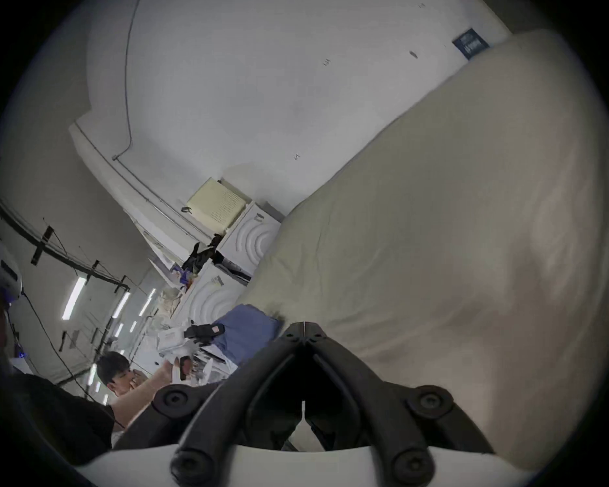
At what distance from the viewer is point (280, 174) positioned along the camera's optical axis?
4.482ft

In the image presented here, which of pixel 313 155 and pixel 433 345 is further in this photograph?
pixel 313 155

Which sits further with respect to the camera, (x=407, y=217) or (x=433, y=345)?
(x=407, y=217)

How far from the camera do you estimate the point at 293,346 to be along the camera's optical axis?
81 mm

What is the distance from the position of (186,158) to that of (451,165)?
2182 mm

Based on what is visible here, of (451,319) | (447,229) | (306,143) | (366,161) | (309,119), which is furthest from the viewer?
(306,143)

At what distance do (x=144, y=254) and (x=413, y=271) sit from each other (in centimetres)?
527.3

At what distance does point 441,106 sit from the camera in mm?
368

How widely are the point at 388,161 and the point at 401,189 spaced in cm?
21.1

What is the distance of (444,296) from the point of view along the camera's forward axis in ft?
0.506

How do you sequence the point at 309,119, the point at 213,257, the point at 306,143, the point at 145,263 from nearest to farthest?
1. the point at 309,119
2. the point at 306,143
3. the point at 213,257
4. the point at 145,263

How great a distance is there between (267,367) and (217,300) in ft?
4.172

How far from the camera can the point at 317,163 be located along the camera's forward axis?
1.171 metres

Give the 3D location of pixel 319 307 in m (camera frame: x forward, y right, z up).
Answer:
(0.345, 0.029, -0.125)

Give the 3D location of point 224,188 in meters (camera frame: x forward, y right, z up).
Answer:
(1.605, -0.762, 0.517)

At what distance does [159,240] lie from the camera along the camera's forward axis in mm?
2128

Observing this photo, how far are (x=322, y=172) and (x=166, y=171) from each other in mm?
2144

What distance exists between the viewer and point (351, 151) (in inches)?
39.53

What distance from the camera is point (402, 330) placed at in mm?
175

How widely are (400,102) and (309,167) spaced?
0.733 meters

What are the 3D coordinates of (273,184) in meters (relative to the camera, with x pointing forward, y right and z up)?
(1.478, -0.257, 0.495)

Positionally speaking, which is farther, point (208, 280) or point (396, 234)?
point (208, 280)

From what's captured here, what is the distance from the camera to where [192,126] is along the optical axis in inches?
48.59
